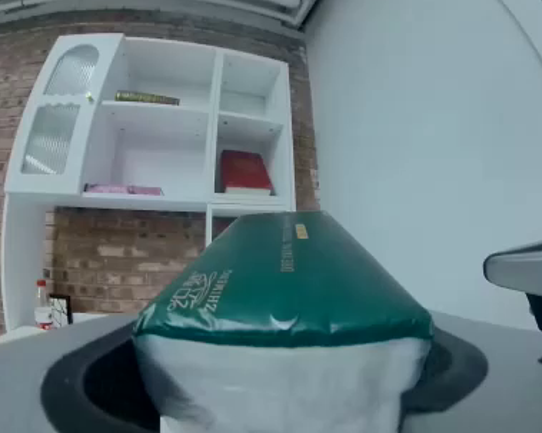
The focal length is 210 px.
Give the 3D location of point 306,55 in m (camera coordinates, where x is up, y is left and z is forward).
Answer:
(1.160, -0.255, 1.302)

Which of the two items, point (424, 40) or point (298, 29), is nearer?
point (424, 40)

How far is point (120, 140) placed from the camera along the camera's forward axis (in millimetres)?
791

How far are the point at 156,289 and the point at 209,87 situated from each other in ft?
3.250

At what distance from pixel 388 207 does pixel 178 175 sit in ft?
2.863

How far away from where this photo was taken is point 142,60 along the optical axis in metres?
0.728

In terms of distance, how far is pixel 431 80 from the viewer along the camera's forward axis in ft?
1.822

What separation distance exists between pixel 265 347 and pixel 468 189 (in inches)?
28.60

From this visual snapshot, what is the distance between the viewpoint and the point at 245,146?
0.960m

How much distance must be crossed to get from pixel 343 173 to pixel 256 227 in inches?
38.22

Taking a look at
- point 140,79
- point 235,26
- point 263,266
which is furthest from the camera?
point 235,26

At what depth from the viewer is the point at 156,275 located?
86.5 centimetres

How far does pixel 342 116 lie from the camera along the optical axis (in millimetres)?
1000

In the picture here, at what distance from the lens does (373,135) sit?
32.34 inches

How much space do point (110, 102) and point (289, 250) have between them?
83.8 cm

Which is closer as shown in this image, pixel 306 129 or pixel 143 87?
pixel 143 87

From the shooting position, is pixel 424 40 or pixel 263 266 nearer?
pixel 263 266

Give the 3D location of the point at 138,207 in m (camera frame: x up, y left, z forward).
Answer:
(0.028, 0.499, 0.739)

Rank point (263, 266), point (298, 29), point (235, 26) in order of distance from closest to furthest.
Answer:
point (263, 266) → point (235, 26) → point (298, 29)

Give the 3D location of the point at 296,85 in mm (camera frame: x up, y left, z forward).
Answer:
(844, -164, 1235)

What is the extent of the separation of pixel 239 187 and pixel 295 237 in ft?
2.146

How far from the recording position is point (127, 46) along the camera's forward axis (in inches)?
25.09

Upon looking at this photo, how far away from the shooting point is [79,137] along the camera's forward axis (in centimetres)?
52.2
